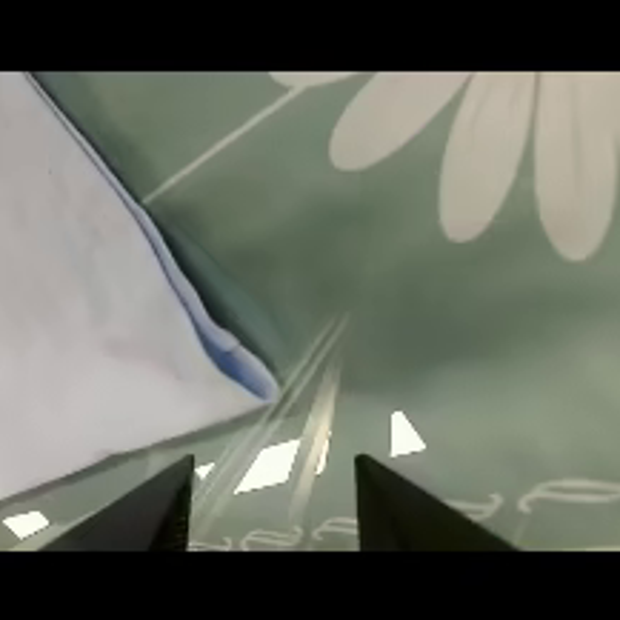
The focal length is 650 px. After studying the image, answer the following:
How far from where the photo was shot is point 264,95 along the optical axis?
6.03 inches

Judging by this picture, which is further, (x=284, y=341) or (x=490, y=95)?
(x=284, y=341)

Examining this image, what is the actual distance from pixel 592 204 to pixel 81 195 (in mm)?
134

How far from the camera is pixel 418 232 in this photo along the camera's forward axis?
0.158 meters

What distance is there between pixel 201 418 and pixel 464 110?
0.441 feet

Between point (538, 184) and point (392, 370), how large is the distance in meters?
0.064

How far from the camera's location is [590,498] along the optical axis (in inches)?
7.17

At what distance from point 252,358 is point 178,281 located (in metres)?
0.032

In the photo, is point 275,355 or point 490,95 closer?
point 490,95

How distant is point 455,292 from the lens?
163mm

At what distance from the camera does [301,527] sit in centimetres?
23.9

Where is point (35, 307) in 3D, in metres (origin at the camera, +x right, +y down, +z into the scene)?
(-0.096, -0.001, 0.225)

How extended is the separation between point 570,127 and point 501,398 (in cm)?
7.1

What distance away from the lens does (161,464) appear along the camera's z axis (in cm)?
24.9

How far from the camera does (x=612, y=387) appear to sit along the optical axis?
161mm

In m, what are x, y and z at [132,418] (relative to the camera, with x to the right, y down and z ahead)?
(-0.066, 0.040, 0.239)

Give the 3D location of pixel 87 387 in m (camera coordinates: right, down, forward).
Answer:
(-0.083, 0.029, 0.239)

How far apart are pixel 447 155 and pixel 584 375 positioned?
0.208 feet

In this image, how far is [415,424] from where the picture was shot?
0.624 feet

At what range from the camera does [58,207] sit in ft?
0.640
